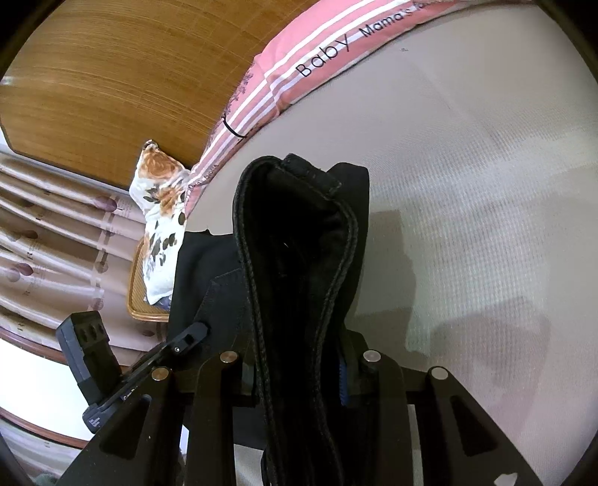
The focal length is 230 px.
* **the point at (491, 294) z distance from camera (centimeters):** 9.9
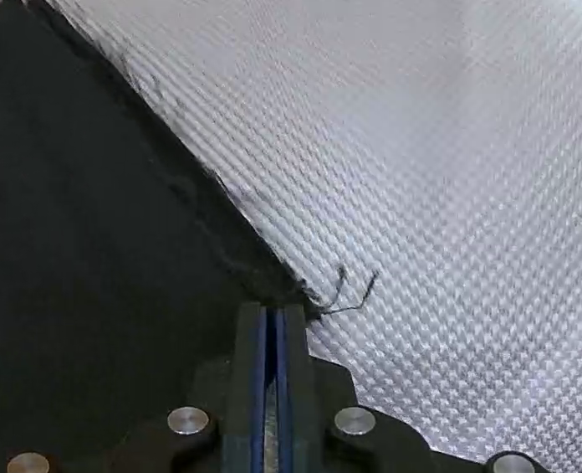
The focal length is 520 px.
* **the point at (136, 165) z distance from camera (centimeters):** 15.5
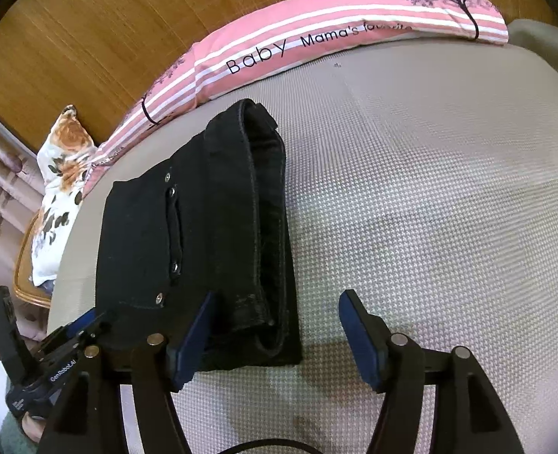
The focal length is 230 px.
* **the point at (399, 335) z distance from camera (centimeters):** 7.4
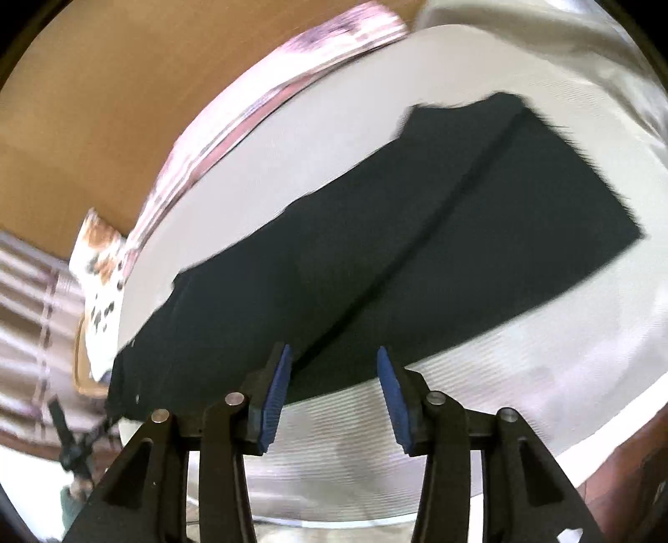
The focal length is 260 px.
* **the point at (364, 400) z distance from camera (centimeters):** 17.1
